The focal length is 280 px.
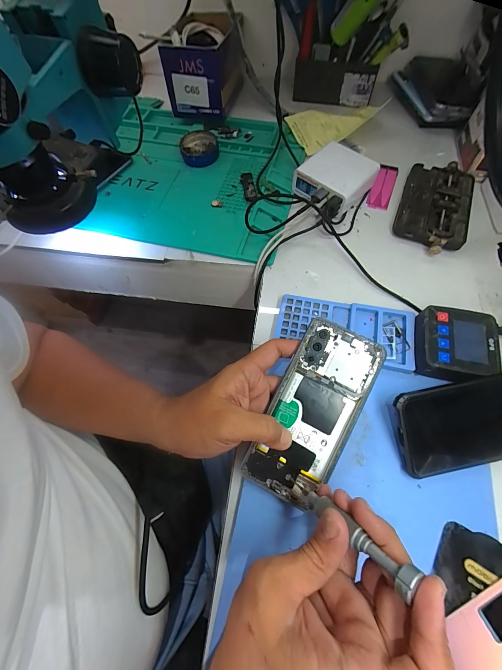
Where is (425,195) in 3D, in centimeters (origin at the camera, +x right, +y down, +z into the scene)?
(25.2, -20.1, 41.2)

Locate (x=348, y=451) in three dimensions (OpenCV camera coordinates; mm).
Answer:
(94, 113, 275)

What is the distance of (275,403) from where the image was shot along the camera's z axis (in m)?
0.260

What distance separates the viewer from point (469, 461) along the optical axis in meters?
0.259

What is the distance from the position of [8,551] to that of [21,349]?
16.0cm

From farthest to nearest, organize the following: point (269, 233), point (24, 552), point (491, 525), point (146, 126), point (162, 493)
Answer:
1. point (146, 126)
2. point (269, 233)
3. point (162, 493)
4. point (491, 525)
5. point (24, 552)

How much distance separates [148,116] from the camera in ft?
1.765

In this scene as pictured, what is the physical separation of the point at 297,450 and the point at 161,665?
12.44 inches

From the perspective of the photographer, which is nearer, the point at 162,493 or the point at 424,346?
the point at 424,346

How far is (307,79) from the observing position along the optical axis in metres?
0.524

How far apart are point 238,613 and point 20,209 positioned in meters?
0.383

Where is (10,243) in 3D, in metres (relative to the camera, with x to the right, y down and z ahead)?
(-0.354, -0.135, 0.419)

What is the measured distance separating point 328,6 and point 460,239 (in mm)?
407

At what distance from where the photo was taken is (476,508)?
253 mm

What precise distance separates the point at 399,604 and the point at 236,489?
0.147 meters

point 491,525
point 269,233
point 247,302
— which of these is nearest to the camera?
point 491,525

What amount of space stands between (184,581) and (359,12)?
84.5cm

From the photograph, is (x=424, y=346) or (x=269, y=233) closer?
(x=424, y=346)

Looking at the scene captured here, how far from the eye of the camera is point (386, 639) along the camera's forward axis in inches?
6.09

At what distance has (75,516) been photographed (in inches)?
10.33

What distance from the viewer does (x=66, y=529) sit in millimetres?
254

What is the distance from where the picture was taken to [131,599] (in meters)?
0.264

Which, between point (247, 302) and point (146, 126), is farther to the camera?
point (146, 126)
